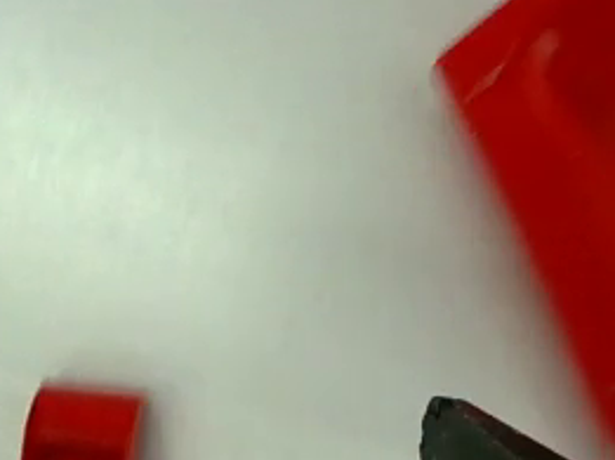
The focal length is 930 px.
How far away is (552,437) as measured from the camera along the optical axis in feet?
0.922

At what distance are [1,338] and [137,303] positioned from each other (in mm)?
45

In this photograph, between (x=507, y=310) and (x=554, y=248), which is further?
(x=507, y=310)

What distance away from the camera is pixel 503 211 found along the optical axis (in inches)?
11.67

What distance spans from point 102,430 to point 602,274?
14.1 cm

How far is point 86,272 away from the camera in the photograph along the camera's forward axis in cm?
28.9

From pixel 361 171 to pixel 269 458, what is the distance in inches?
3.69

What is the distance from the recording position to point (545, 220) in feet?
0.852

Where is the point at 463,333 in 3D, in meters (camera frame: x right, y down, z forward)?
(0.046, 0.032, 0.288)

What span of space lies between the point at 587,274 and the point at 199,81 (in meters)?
0.134

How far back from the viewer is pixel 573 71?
28.6cm

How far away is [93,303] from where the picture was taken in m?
0.287

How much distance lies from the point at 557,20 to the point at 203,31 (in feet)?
0.370

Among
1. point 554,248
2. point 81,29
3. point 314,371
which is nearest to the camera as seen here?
point 554,248

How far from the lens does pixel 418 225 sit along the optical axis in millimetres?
295

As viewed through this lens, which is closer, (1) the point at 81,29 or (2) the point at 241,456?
(2) the point at 241,456

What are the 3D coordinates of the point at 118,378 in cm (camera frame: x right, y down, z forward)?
(-5.8, 4.6, 28.2)

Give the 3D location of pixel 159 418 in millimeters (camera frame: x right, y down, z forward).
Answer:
(-45, 58, 279)

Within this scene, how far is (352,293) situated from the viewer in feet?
0.950

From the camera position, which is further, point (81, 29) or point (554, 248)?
point (81, 29)

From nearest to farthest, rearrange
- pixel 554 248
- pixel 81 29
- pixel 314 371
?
pixel 554 248 → pixel 314 371 → pixel 81 29

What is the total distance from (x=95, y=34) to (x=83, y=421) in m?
0.130

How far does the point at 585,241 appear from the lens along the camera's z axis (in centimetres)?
25.4
